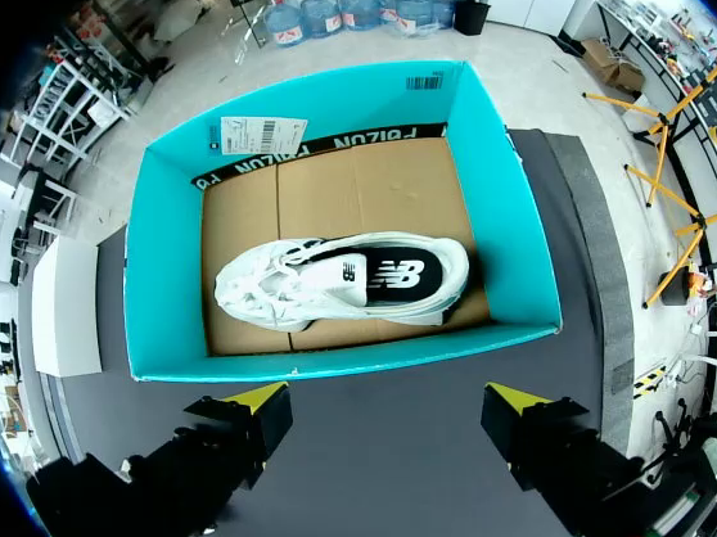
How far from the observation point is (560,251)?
310mm

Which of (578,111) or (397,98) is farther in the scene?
(578,111)

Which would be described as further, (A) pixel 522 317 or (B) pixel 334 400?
(B) pixel 334 400

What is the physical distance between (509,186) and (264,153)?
31.4cm

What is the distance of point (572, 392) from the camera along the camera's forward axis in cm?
26.6

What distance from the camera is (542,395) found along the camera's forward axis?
0.274 metres

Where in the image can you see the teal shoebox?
(343, 356)

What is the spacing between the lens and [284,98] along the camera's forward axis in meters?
0.251

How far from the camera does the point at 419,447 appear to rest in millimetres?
286

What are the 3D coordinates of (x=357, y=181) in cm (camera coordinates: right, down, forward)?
(-0.3, -11.9, 35.8)

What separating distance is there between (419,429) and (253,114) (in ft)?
1.427

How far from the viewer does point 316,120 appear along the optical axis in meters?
0.297

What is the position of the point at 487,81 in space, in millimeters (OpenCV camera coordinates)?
(764, -1213, 1265)

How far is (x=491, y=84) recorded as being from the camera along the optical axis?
125.7cm

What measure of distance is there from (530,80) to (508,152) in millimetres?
1901

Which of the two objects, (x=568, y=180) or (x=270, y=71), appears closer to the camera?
(x=568, y=180)

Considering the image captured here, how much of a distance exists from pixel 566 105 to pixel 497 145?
1.860m

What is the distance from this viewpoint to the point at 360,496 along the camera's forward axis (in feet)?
0.919
